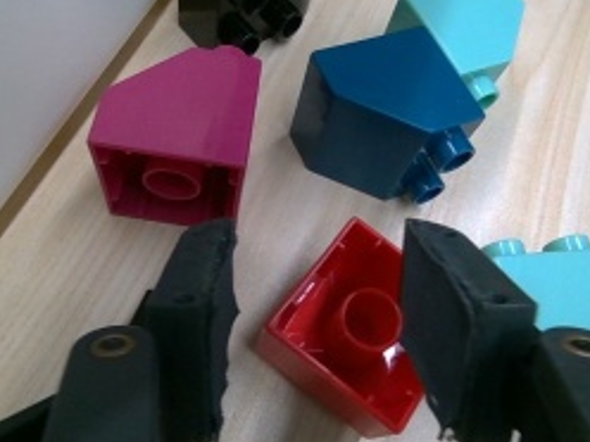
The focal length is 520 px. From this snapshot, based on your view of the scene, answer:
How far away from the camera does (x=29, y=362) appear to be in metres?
0.109

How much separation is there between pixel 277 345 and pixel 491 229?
76 mm

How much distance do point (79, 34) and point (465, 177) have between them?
107 millimetres

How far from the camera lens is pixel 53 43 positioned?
0.106 meters

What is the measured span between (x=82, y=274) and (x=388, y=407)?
75 millimetres

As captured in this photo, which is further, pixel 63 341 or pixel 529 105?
pixel 529 105

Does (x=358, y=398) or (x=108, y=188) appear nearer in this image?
(x=358, y=398)

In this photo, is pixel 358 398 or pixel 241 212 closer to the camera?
pixel 358 398

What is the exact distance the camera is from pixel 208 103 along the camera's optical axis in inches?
4.24

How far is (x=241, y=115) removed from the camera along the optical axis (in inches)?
4.24

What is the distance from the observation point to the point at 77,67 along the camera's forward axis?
0.118 metres

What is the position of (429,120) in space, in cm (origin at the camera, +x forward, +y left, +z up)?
(11.6, -3.0, 2.2)

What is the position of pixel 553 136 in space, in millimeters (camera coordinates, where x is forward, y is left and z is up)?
(162, -79, 26)

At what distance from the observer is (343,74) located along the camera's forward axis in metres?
0.118

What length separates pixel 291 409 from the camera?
0.373ft

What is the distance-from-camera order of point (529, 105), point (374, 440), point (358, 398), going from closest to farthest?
point (358, 398) < point (374, 440) < point (529, 105)

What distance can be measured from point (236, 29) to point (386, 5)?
59 millimetres

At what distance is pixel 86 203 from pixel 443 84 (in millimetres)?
91

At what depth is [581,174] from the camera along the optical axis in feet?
0.517

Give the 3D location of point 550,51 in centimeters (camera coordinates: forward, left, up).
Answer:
(18.0, -8.7, 5.8)

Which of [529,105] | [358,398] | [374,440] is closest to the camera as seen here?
[358,398]

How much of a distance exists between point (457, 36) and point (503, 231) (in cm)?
5.3

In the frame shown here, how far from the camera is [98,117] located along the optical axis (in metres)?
0.102
